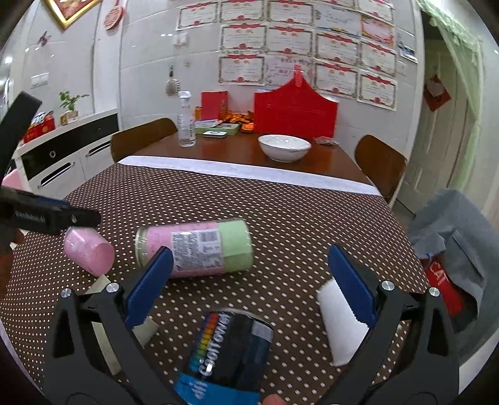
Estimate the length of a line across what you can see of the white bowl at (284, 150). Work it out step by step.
Actual span ≈ 15.1 cm
Edge pixels: (260, 146), (308, 151)
Span in the image = √((308 − 260)² + (151 − 146)²) = 48 px
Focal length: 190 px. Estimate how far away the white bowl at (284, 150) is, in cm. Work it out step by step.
Depth = focal length × actual span / span in the image = 190 × 15.1 / 48 = 59.8 cm
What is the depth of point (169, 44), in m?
0.892
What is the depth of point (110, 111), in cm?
107.3
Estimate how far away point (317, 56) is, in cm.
83.5
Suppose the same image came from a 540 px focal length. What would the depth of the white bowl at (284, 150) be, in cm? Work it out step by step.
Depth = focal length × actual span / span in the image = 540 × 15.1 / 48 = 169.9 cm
